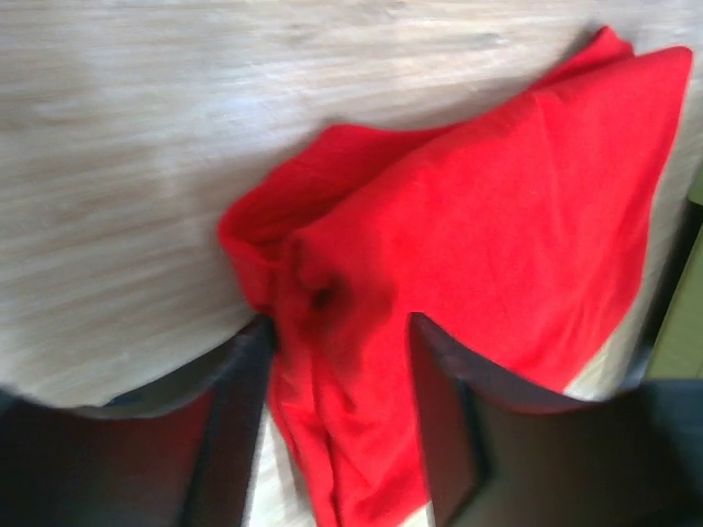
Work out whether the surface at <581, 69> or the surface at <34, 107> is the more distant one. The surface at <581, 69>
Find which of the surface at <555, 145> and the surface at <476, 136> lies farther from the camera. The surface at <555, 145>
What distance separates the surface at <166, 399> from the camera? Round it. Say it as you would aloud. Eight centimetres
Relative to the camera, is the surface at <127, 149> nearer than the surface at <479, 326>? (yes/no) Yes
